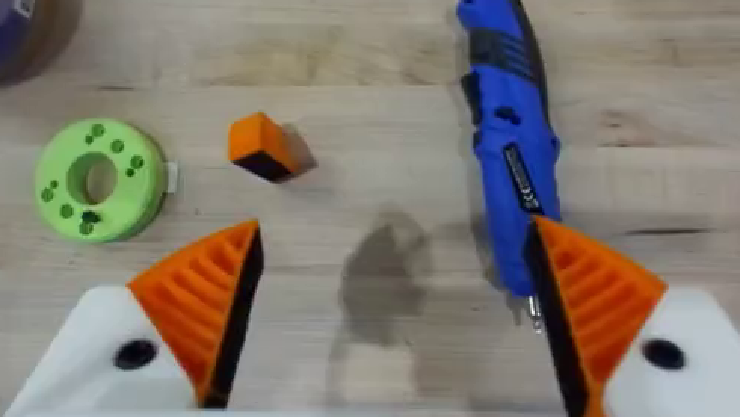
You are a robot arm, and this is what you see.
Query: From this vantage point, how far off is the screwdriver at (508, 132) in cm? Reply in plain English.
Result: The screwdriver at (508, 132) sits about 34.8 centimetres away.
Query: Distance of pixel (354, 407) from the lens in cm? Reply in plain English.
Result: Depth: 38.0 centimetres.
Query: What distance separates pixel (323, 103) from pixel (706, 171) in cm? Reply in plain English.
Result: Just about 27.1 centimetres.
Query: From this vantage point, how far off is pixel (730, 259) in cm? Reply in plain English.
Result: Pixel (730, 259) sits about 36.6 centimetres away.
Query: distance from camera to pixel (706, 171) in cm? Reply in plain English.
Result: Depth: 37.3 centimetres.
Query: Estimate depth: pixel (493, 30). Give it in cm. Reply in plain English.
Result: 36.1 centimetres or so.
